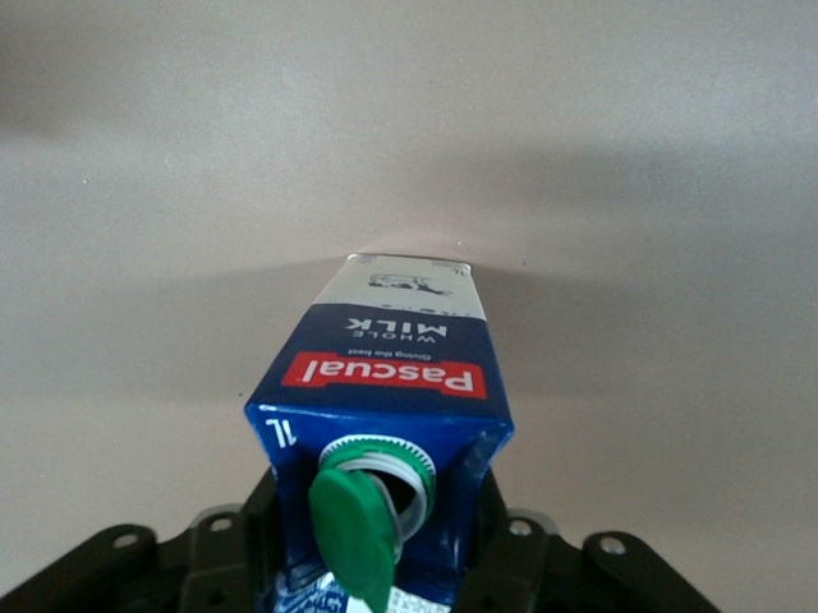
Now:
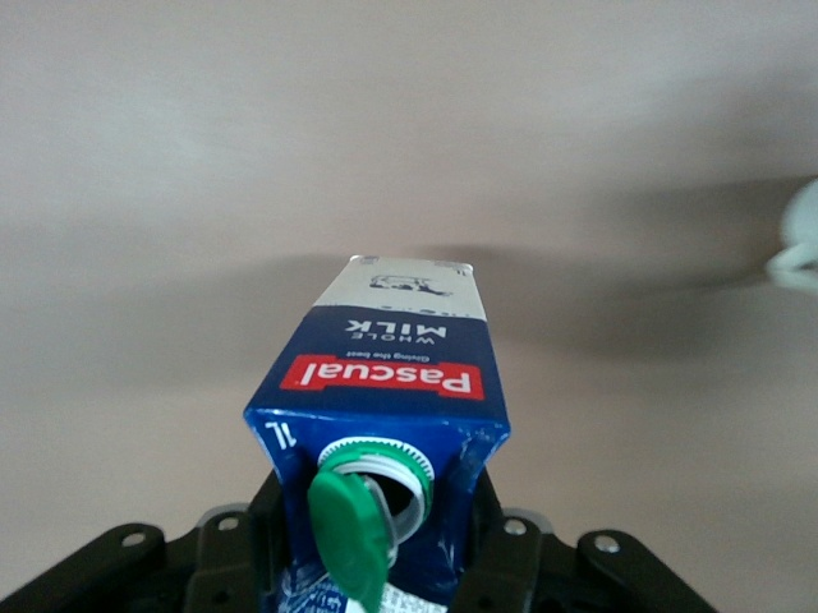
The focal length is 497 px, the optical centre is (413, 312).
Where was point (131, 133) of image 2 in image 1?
[433, 179]
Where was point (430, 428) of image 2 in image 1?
moved
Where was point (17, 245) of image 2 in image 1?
[255, 316]
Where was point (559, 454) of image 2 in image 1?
out of view
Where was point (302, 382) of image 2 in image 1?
moved
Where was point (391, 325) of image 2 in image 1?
moved
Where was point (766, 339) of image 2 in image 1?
out of view
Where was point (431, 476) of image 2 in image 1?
moved
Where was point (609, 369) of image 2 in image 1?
out of view
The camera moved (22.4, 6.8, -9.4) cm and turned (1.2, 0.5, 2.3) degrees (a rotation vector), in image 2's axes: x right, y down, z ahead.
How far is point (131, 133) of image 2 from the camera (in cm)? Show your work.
Match in image 1: (433, 179)
Lens distortion: small
Without the rotation = (433, 179) rotated by (-1.2, -0.5, -2.3) degrees = (423, 190)
Parallax in x = 423 − 131 = 292 px
Pixels from centre = 423 − 413 = 10 px
Depth = (focal length × move right − pixels from centre × move ahead) / parallax = (497 × 22.4 − 10 × (-9.4)) / 292 = (11132.8 − (-94)) / 292 = 11226.8 / 292 = 38.4 cm
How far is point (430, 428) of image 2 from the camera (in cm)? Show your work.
Match in image 1: it moved, so can't triangulate
Estimated depth ≈ 11.6 cm
